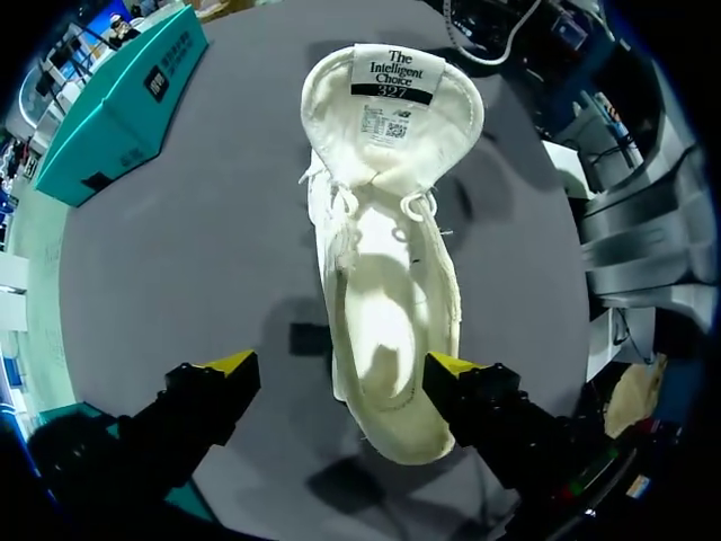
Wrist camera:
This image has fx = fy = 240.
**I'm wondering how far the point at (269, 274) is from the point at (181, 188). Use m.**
0.169 m

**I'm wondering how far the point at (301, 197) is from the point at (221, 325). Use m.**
0.151 m

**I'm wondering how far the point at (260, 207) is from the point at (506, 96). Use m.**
0.444 m

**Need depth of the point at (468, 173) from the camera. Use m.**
0.240 m

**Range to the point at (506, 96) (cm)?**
27.1 cm

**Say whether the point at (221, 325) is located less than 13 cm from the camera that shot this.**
no

